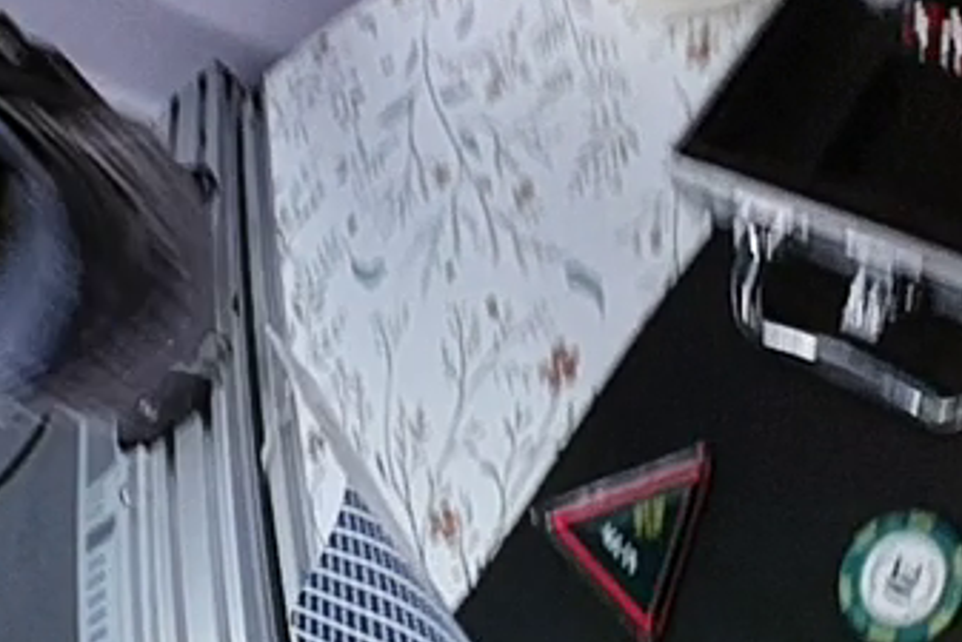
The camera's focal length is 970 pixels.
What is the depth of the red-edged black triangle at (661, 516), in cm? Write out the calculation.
Actual size ≈ 5.5 cm
Opposite edges: (590, 581), (709, 474)
Size in the image = √((709 − 590)² + (581 − 474)²) = 160 px
Distance = focal length × actual size / size in the image = 970 × 5.5 / 160 = 33.3 cm
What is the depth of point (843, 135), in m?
0.344
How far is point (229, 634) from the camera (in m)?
0.414
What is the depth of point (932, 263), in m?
0.286
